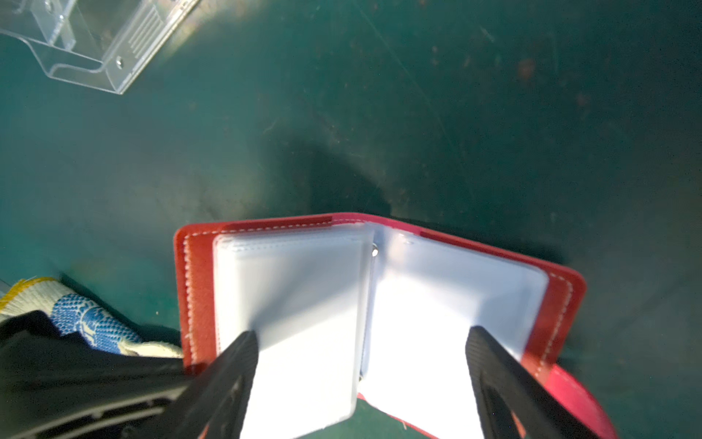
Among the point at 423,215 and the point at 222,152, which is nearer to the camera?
the point at 423,215

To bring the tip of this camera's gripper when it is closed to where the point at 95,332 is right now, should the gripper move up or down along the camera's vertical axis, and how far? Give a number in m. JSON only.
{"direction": "down", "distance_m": 0.057}

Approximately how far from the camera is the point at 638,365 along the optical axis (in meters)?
0.092

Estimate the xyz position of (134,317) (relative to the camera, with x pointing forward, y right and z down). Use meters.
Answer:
(0.227, -0.199, 0.093)

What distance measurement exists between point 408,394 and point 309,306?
2.72 inches

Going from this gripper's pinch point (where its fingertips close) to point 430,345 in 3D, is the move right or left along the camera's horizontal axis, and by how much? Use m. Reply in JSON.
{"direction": "right", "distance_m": 0.030}

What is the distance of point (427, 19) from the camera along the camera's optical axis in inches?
3.63

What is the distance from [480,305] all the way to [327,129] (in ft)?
0.316

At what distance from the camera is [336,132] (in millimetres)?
115

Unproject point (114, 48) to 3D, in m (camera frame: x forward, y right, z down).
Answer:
(0.156, -0.150, -0.095)

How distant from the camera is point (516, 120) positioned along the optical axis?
89 millimetres

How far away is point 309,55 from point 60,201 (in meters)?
0.288

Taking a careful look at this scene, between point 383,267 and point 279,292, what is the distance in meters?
0.045

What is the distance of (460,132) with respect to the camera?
0.316ft

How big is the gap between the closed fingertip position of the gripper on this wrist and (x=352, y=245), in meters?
0.038

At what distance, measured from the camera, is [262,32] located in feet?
0.386

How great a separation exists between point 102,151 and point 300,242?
0.205m

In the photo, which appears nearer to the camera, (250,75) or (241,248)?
(241,248)

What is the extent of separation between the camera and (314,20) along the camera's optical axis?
0.108m

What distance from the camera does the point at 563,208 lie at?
0.089 m

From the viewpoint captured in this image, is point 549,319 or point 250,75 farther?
point 250,75

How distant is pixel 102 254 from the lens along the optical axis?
0.224m

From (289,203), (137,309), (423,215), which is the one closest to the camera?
(423,215)

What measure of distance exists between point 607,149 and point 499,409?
0.286ft

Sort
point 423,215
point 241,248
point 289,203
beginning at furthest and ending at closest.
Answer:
point 289,203 > point 423,215 > point 241,248

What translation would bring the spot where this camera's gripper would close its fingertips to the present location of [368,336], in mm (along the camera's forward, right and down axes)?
(25, 4, 6)

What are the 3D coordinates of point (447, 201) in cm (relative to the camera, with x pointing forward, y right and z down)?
(10.3, 4.1, -0.3)
